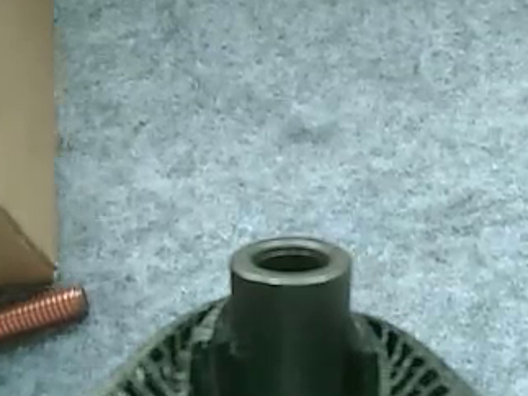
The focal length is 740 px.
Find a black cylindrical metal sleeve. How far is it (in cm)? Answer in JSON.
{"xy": [288, 313], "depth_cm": 10.8}
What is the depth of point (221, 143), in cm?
22.9
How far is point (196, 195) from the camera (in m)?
0.219
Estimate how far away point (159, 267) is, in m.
0.208
